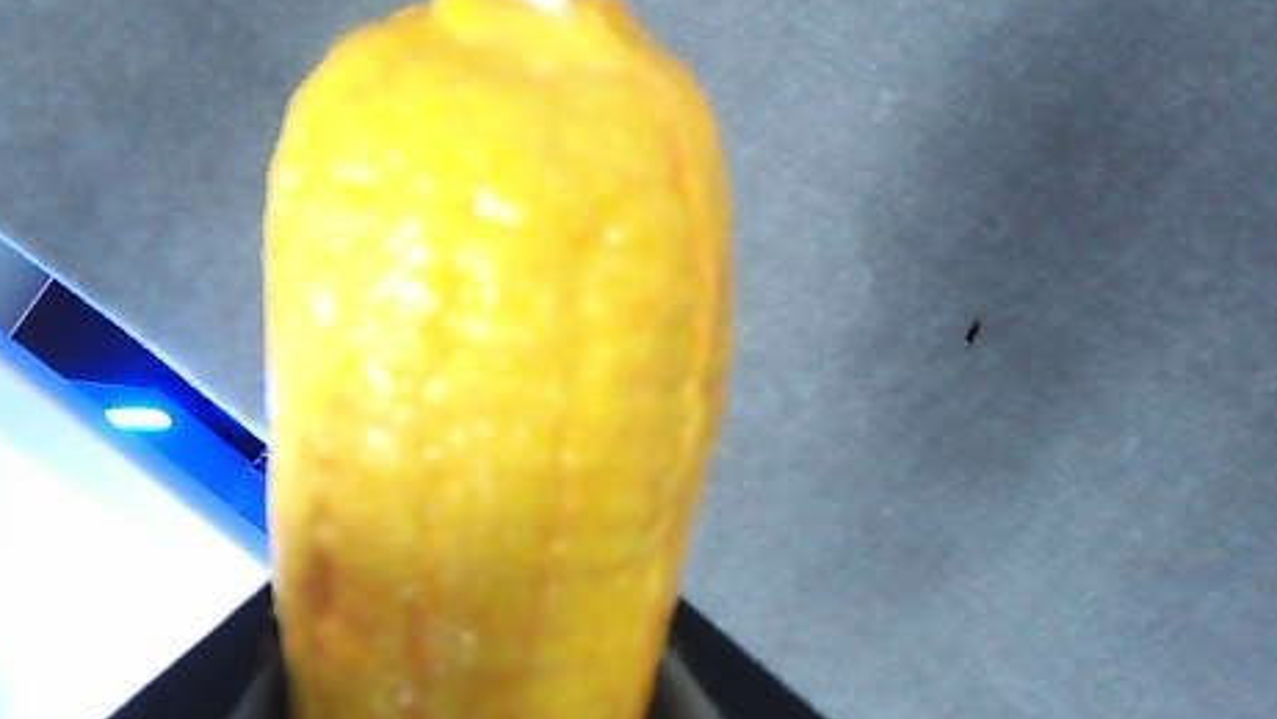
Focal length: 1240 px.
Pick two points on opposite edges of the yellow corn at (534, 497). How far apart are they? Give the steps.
Real span ≈ 3.6 cm
Edge pixels: (271, 494), (697, 499)
Apparent span = sqrt((697 - 271)^2 + (499 - 494)^2) = 426 px
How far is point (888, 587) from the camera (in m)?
0.324
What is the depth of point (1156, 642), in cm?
31.7
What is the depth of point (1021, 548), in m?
0.320
